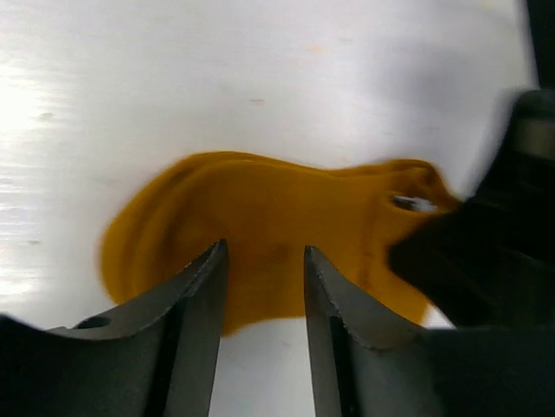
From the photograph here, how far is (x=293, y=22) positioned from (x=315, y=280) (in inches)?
5.29

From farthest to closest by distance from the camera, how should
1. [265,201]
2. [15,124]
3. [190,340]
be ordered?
1. [265,201]
2. [15,124]
3. [190,340]

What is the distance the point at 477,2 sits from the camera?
243 millimetres

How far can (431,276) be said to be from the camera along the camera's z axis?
0.614 ft

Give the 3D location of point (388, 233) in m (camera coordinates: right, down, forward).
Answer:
(0.061, 0.014, 0.215)

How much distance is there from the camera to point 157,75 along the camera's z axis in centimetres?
16.0

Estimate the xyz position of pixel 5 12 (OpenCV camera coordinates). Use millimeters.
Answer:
(-95, -68, 135)

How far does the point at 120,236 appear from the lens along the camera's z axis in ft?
0.520

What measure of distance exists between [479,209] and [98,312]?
158 millimetres

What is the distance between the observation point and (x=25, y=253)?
0.146 m

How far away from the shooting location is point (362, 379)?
0.051m

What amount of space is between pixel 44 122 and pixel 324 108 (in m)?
0.125

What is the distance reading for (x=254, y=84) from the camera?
0.592ft

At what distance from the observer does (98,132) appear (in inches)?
6.00

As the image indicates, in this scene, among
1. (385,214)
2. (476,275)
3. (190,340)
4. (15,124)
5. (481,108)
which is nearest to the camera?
(190,340)

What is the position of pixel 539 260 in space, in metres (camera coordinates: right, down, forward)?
(0.083, 0.017, 0.122)

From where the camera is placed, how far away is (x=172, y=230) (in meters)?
0.165

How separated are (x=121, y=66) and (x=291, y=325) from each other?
5.75 inches

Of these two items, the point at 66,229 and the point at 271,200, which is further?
the point at 271,200

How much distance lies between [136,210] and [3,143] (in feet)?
0.169

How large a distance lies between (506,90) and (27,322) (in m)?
0.307

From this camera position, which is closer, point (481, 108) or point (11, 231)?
point (11, 231)

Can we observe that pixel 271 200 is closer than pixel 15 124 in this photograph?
No
